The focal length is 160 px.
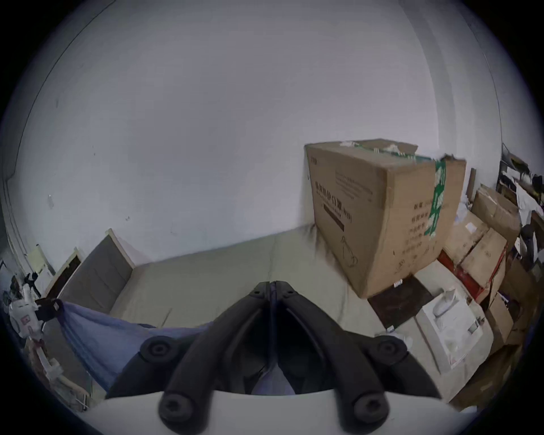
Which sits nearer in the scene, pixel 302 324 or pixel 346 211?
pixel 302 324

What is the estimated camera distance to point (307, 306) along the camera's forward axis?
2.98 inches

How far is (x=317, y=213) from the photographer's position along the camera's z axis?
937 mm

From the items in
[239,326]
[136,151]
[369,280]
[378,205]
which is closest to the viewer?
[239,326]

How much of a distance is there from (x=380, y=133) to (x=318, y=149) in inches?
21.36

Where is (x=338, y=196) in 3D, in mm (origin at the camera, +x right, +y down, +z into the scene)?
(255, -82, 582)

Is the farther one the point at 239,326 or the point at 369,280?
the point at 369,280

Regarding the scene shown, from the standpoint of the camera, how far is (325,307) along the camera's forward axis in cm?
52.7

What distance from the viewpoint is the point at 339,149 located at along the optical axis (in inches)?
21.15

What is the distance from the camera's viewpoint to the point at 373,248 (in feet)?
1.327

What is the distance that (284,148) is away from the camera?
80.1 centimetres

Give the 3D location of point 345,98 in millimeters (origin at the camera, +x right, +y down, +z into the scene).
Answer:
(409, -664, 668)

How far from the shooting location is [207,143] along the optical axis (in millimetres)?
733

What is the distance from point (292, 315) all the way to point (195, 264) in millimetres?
996

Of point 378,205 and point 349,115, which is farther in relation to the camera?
point 349,115

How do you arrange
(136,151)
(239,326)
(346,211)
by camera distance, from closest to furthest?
(239,326), (346,211), (136,151)

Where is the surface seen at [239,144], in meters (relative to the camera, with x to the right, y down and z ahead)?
(-0.166, -0.378, 0.762)

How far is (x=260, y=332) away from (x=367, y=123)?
3.528ft

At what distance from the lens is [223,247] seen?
39.45 inches

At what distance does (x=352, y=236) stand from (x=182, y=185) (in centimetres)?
88.4

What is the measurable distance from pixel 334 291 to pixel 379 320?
0.733 feet

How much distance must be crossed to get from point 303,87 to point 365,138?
0.466 metres

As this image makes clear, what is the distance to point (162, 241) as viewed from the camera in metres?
0.956
